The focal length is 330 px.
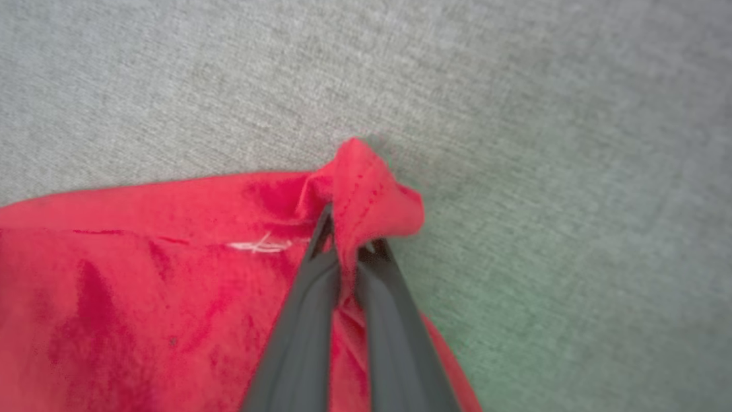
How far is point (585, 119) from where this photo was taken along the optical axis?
91mm

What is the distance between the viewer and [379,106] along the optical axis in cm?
9.5

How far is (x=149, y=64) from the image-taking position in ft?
0.330

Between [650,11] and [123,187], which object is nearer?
[650,11]

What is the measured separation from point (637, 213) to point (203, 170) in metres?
0.132

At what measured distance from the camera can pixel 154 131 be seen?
0.340 ft

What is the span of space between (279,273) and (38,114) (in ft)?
0.370

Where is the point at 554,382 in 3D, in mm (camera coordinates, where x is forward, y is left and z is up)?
(104, -58, -55)

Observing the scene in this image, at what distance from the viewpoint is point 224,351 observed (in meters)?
0.104

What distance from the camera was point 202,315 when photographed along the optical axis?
105mm

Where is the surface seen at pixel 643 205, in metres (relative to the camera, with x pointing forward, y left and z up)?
(0.093, -0.078, 0.000)

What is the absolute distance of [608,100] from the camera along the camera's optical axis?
0.090 metres

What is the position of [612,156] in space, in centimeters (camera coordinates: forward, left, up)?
(9.2, -6.8, 1.4)

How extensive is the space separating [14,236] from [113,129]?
0.067 m

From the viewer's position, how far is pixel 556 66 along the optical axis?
0.090 m

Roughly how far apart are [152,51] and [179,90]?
0.055 feet

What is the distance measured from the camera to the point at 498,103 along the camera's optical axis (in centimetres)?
9.2

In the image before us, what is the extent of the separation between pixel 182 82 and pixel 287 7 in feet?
0.139

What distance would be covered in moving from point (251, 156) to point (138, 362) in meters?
0.086

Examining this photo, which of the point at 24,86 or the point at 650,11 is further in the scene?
the point at 24,86
